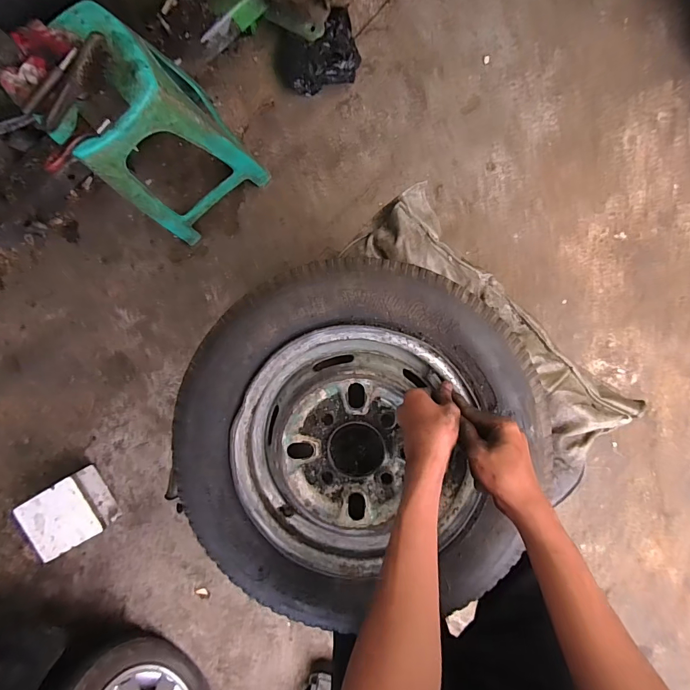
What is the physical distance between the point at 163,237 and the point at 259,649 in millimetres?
1361

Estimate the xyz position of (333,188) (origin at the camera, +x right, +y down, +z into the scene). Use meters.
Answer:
(-0.033, -0.460, 1.147)

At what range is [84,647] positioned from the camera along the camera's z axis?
3.731ft

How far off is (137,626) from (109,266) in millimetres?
1170

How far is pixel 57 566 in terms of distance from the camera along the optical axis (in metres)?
1.241

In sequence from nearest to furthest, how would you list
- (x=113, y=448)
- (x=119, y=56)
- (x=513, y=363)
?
1. (x=513, y=363)
2. (x=119, y=56)
3. (x=113, y=448)

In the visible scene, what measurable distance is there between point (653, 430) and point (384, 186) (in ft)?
3.368

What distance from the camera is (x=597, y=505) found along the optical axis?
1.153 m

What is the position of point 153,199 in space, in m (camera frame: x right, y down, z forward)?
(-0.462, -0.350, 0.938)

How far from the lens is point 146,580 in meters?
1.281

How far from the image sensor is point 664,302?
3.519 feet

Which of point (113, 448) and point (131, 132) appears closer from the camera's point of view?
point (131, 132)

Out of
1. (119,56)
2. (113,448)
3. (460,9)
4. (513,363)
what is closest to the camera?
(513,363)

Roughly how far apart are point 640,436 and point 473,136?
96.8 centimetres

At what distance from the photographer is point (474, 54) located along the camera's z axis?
3.498ft

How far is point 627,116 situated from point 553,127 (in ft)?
0.611

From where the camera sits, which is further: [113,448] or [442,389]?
[113,448]

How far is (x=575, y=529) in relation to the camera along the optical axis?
3.790ft

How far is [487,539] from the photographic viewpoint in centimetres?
50.5

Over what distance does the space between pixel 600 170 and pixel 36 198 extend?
62.41 inches

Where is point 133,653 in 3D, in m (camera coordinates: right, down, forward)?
(-0.651, 0.946, 1.207)

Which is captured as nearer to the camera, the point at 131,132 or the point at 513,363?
the point at 513,363

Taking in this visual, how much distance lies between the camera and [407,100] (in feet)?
3.618
